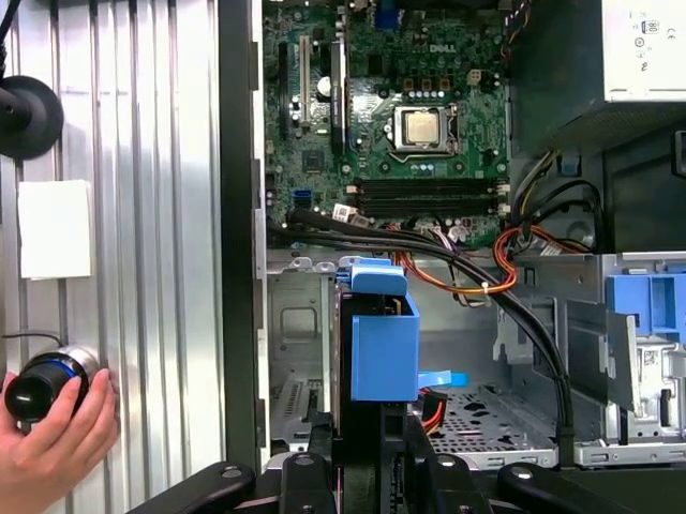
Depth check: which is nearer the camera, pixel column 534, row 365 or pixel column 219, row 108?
It's pixel column 219, row 108.

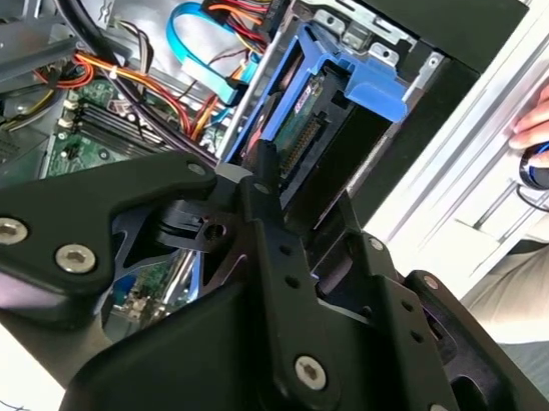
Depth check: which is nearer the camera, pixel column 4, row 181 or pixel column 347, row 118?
It's pixel column 347, row 118.

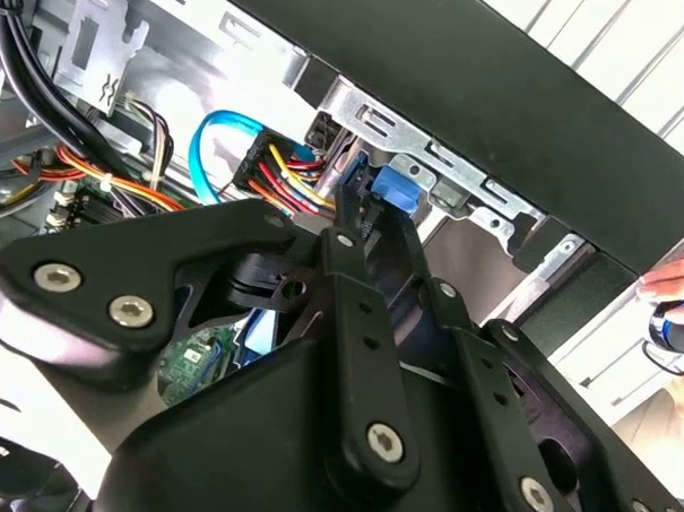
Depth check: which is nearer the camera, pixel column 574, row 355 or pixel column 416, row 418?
It's pixel column 416, row 418.

